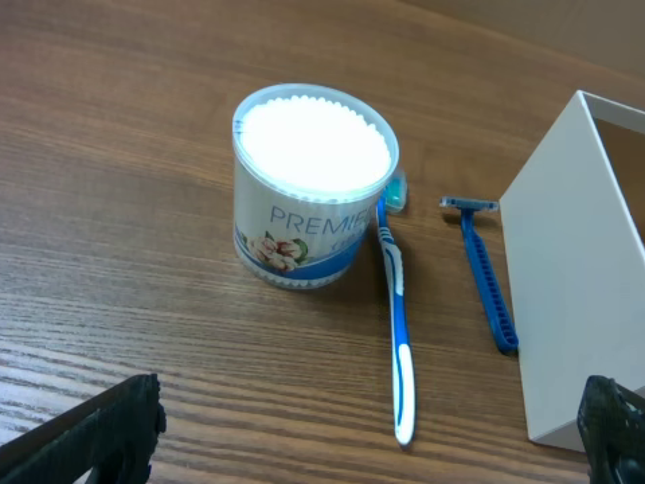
Give me the in-plane correction for aiming the gripper at the swab jar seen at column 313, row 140.

2.8 centimetres left and 2.4 centimetres up

Looking down from my wrist, is the container seen at column 298, row 223 off to my left? Answer yes or no.

yes

How far must I push the gripper forward so the fingertips line up with the swab jar?

roughly 13.9 centimetres

